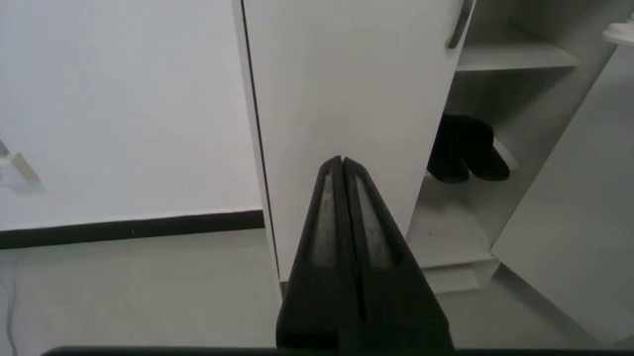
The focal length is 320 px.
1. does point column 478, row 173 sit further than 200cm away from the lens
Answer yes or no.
No.
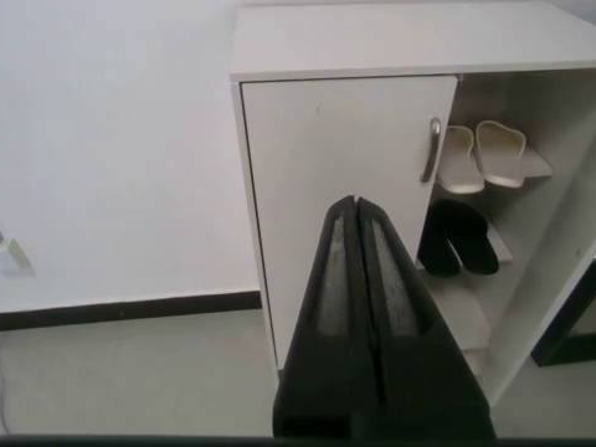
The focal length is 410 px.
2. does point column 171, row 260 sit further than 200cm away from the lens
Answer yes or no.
No.
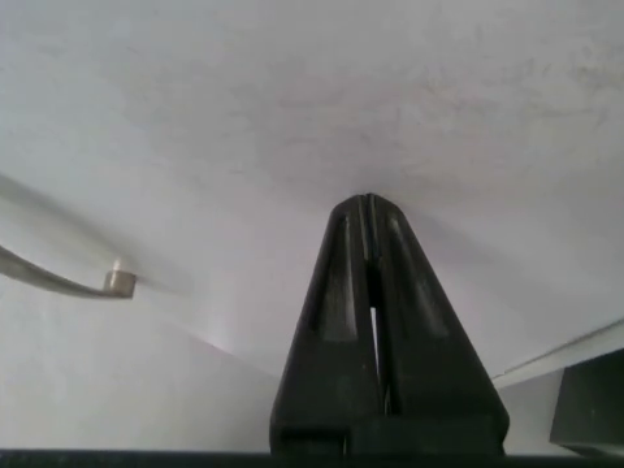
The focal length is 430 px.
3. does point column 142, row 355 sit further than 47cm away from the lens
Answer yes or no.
Yes.
